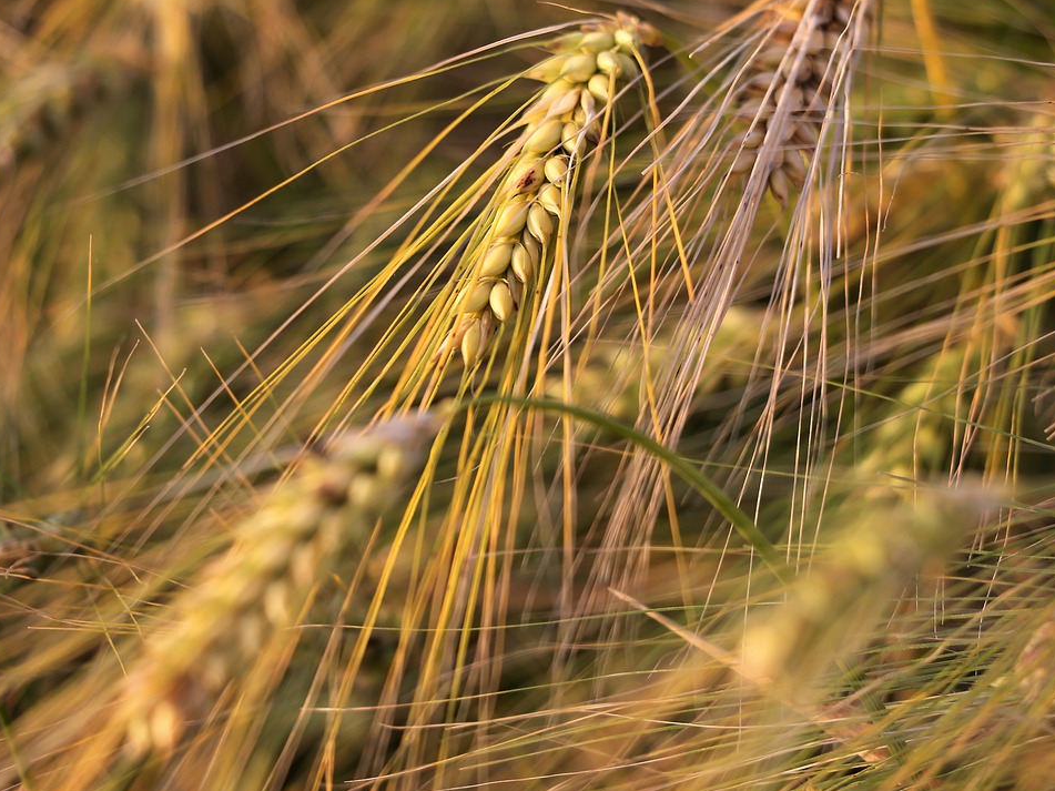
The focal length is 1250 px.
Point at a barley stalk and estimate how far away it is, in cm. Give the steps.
Position in the image: (543, 175)
Edges: (466, 365), (622, 13)
Apparent span = sqrt((622 - 466)**2 + (365 - 13)**2) = 385 px
True span ~ 7.0 cm
Depth = focal length * true span / apparent span = 1250 * 7.0 / 385 = 22.7 cm
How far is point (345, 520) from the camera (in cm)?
18.2
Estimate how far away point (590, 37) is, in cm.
23.8
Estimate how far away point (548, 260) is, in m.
0.227
